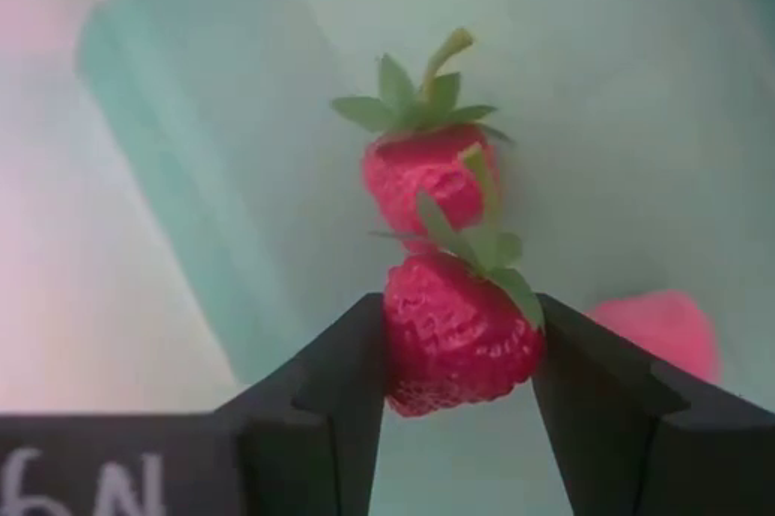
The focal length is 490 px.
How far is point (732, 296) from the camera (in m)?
0.12
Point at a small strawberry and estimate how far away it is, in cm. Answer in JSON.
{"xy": [461, 307], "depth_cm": 8.8}
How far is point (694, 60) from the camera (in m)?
0.12
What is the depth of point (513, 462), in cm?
13.9
